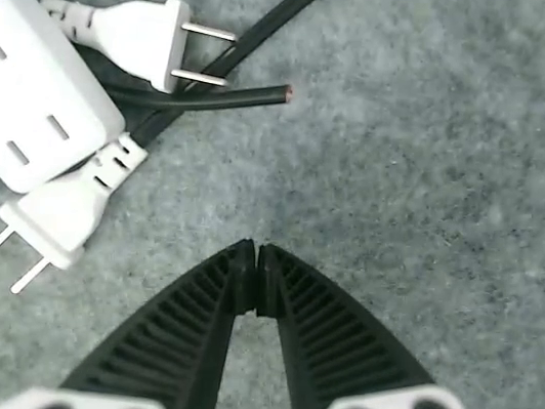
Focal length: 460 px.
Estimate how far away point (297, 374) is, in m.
0.086
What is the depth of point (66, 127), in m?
0.116
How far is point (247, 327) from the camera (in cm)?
14.1
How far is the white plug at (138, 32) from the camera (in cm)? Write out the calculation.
Physical size ≈ 1.9 cm
Edge pixels: (119, 66), (155, 3)
Apparent size = √((155 - 119)² + (66 - 3)²) = 73 px
Depth = focal length · physical size / apparent size = 460 · 1.9 / 73 = 12.0 cm
